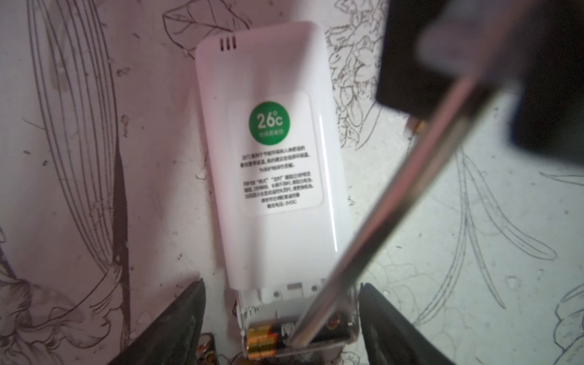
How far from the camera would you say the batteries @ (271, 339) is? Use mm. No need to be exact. Roughly 87 mm
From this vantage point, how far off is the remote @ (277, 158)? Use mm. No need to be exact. Roughly 80 mm
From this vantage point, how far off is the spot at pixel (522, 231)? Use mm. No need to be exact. Roughly 99 mm
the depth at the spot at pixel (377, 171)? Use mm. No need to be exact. Roughly 98 mm
